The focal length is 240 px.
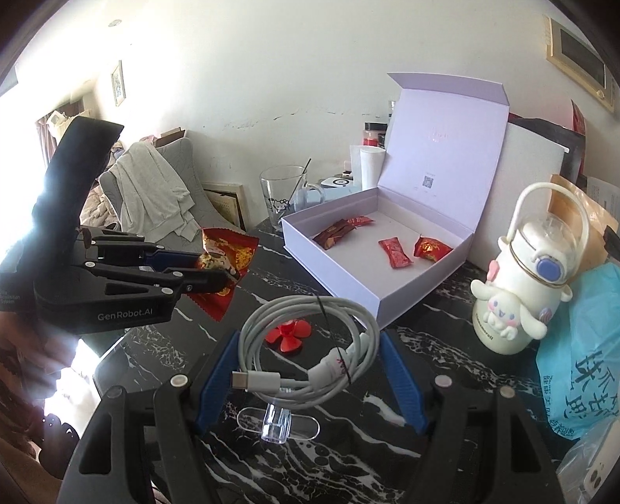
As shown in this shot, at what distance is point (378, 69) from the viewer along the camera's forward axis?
1.547 ft

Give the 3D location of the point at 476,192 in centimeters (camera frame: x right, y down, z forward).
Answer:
(25.5, -9.6, 29.9)

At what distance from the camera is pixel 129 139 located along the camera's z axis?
1.41 m

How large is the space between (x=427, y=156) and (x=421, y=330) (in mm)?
290

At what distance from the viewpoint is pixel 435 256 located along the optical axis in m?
0.33

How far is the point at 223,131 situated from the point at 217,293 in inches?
36.35

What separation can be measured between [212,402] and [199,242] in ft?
3.08

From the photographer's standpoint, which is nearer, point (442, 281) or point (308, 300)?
point (308, 300)

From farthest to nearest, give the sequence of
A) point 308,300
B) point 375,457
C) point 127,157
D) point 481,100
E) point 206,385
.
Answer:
point 127,157
point 481,100
point 375,457
point 308,300
point 206,385

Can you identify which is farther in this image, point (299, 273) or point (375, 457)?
point (299, 273)

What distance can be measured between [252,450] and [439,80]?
1.797 feet

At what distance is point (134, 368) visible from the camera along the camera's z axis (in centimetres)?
22.8

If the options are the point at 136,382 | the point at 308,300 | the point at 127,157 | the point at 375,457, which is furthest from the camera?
the point at 127,157

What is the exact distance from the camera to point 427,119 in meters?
0.35

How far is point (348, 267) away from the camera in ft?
1.17

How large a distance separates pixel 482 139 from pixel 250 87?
0.75 metres

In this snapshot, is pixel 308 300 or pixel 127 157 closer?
pixel 308 300

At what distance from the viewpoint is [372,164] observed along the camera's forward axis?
44.8 cm

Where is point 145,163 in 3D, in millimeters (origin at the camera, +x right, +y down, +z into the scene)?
(-644, -361, 744)

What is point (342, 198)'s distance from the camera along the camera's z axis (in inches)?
16.95

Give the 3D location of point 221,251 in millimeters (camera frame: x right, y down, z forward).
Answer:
(-73, -1, 189)

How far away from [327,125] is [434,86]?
383 millimetres

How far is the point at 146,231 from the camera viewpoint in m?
0.76
